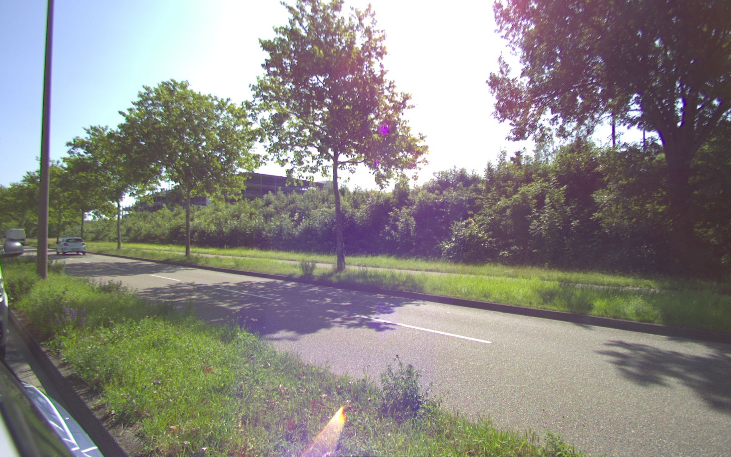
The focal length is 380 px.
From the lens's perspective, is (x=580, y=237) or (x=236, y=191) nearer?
(x=580, y=237)

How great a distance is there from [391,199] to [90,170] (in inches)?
1062

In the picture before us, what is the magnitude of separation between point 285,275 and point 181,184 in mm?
15006

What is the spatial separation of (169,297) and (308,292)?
12.3 ft

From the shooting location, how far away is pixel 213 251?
37902 mm

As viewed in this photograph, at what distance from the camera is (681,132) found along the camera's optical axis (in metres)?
16.1

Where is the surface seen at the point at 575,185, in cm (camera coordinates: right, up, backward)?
(1277, 239, -2246)

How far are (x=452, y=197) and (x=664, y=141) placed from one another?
14605 millimetres

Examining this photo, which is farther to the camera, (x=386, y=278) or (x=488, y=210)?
(x=488, y=210)

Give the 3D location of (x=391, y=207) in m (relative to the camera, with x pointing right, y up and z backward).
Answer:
(2.58, 1.55, -31.25)

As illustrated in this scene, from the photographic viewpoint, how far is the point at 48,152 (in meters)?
10.4

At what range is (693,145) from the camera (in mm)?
16013

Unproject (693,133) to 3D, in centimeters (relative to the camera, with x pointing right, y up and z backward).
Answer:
(1416, 385, -1611)

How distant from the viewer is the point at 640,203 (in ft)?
56.1

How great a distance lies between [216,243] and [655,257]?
39183mm

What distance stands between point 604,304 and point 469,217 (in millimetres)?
18972

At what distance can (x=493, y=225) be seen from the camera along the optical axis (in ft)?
78.0

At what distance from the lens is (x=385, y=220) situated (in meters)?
29.8

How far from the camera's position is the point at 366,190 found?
35681 mm

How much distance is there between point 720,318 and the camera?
21.7 ft

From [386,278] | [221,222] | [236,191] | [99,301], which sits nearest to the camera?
[99,301]

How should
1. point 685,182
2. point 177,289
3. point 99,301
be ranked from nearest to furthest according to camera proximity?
point 99,301, point 177,289, point 685,182

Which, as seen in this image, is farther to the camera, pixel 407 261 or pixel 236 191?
pixel 236 191
